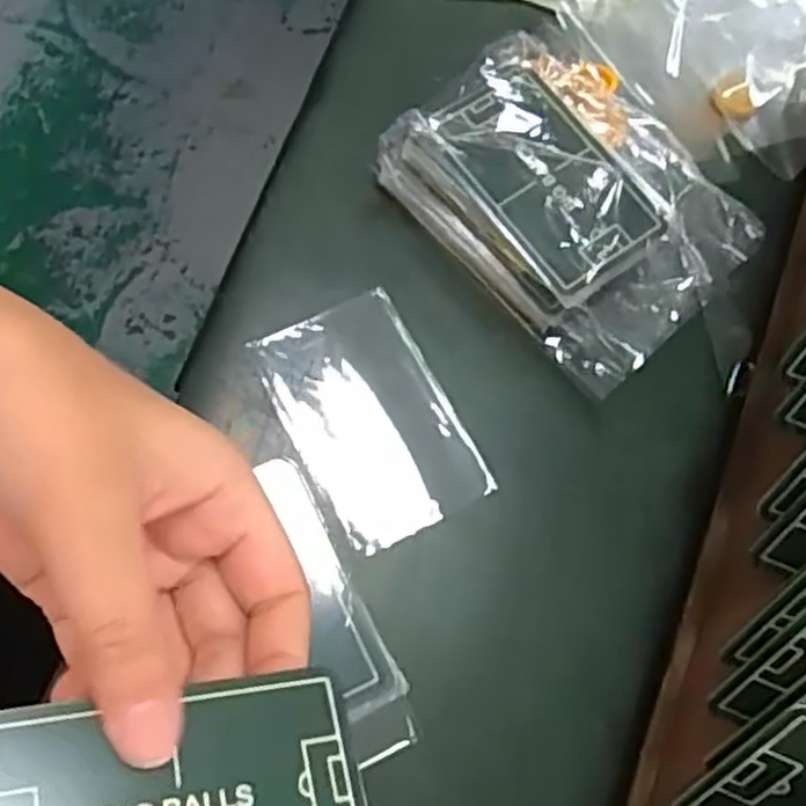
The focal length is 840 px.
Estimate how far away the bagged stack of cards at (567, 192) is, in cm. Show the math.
Endpoints: (456, 81), (690, 319)
Actual size ≈ 12.4 cm
Apparent size = √((690 − 456)² + (319 − 81)²) = 334 px
Depth = focal length × actual size ÷ apparent size = 840 × 12.4 ÷ 334 = 31.2 cm
